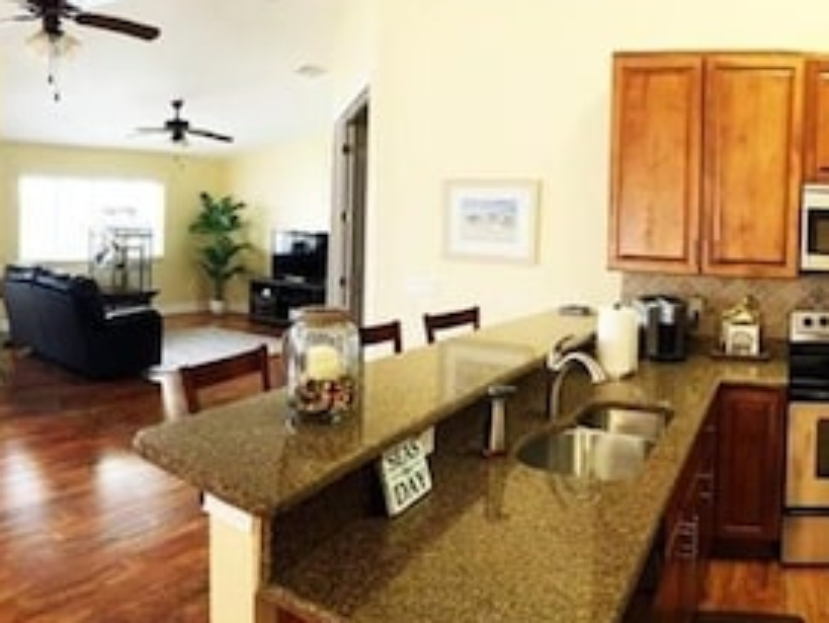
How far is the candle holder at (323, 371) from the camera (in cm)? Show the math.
Opposite edges: (323, 306), (323, 420)
Real span ≈ 21.2 cm
Apparent span = 420 - 306 = 114 px
Focal length ≈ 1030 px
Depth = focal length × real span / apparent span = 1030 × 21.2 / 114 = 191.5 cm
